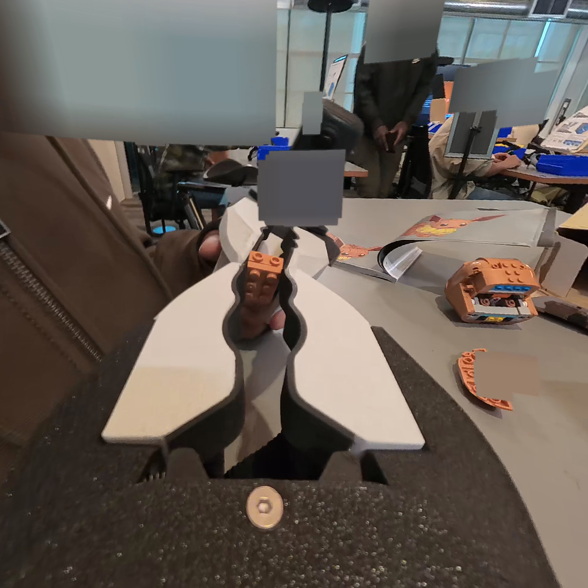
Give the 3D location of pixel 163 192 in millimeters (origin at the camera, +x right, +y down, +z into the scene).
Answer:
(-767, -601, 1749)

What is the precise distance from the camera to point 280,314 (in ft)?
0.80

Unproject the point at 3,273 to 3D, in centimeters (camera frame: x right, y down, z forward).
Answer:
(-13.2, -0.9, 13.0)

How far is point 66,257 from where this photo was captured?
164 mm

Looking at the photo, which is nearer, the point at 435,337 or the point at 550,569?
the point at 550,569

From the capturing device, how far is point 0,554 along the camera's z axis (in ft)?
0.14

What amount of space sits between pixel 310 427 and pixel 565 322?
0.39 m

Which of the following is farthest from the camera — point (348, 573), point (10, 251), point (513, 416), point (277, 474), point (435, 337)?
point (435, 337)

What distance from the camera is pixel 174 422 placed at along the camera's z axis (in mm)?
64

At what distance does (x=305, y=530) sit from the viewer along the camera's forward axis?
0.05 m

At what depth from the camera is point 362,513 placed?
5.1 centimetres

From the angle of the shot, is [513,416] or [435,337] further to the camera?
[435,337]

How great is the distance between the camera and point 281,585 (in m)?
0.04

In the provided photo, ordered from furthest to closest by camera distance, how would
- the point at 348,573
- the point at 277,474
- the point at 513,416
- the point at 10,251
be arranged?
the point at 513,416, the point at 277,474, the point at 10,251, the point at 348,573

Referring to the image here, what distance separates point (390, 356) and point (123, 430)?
6.8 cm

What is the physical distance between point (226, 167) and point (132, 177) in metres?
4.09

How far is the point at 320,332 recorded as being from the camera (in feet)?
0.31

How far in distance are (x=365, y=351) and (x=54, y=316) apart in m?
0.15

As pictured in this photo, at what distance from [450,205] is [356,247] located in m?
0.43

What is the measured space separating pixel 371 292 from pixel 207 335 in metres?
0.31

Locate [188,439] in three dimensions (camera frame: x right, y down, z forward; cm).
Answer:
(-2.2, 3.0, 6.3)

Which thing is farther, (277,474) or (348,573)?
(277,474)

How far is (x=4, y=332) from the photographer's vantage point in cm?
12.3
